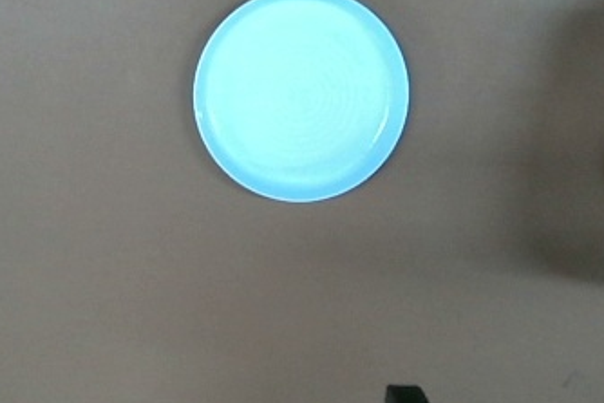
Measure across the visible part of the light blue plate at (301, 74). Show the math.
Actual size ≈ 18.6 cm
Opposite edges: (194, 94), (407, 94)
Apparent size = 407 - 194 = 213 px
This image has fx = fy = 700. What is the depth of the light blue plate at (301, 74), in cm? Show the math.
Depth = focal length · actual size / apparent size = 700 · 18.6 / 213 = 61.1 cm
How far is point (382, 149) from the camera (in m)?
0.617
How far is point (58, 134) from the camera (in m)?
0.635
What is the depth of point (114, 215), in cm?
64.5
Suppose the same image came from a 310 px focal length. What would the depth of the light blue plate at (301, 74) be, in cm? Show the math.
Depth = focal length · actual size / apparent size = 310 · 18.6 / 213 = 27.1 cm
